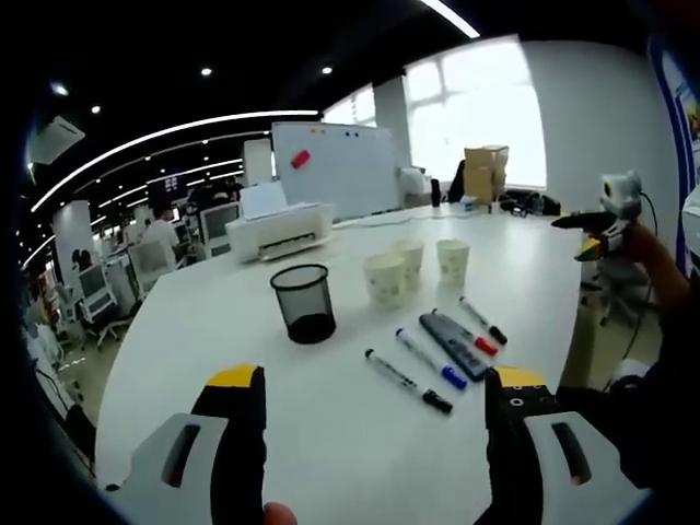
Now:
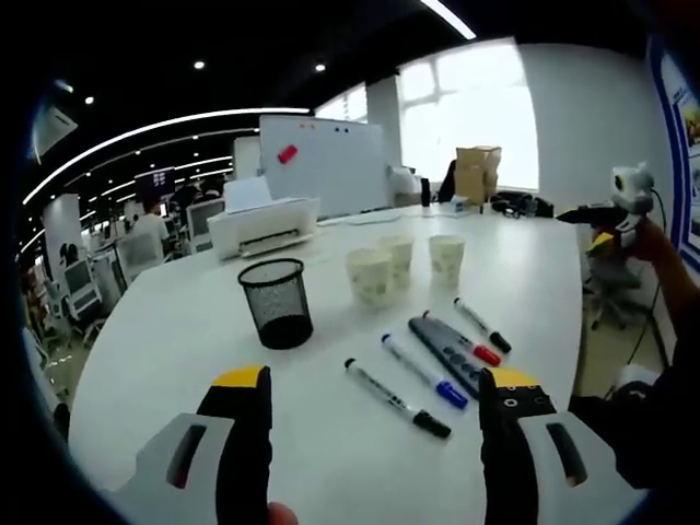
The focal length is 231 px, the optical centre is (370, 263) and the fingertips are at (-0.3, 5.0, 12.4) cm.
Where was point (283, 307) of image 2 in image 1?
[310, 307]
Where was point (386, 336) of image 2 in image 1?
[400, 330]
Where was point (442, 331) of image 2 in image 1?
[448, 326]
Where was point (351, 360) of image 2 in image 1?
[370, 350]
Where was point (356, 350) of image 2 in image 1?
[375, 342]
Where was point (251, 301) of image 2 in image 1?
[282, 302]
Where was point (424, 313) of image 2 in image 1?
[433, 310]
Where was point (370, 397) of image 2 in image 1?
[387, 382]
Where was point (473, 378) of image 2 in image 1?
[471, 365]
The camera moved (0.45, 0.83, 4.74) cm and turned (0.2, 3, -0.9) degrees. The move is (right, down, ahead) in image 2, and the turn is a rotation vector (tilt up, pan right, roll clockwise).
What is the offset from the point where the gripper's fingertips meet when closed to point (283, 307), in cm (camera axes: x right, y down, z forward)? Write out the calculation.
Match in image 1: (310, 307)
Lens distortion: too large to triangulate
Depth by eye ≈ 25.9 cm
Right of the camera ≈ -10.3 cm
Down from the camera ≈ 5.3 cm
Offset = (right, down, depth) − fingertips = (-10.3, 5.3, 25.9) − (-0.3, 5.0, 12.4) = (-10.0, 0.3, 13.5) cm
Between the fingers? no
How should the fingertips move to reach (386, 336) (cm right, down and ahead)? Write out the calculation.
Match in image 1: (400, 330)
Lens distortion: small
Without the rotation = (400, 330) rotated by (-0.2, -3, 0.9) degrees = (387, 331)
Parallax in y = 331 − 336 = -5 px, too small to triangulate
Depth by eye ≈ 27.5 cm
Right of the camera ≈ 2.0 cm
Down from the camera ≈ 9.0 cm
Offset = (right, down, depth) − fingertips = (2.0, 9.0, 27.5) − (-0.3, 5.0, 12.4) = (2.3, 4.0, 15.1) cm
Between the fingers? no
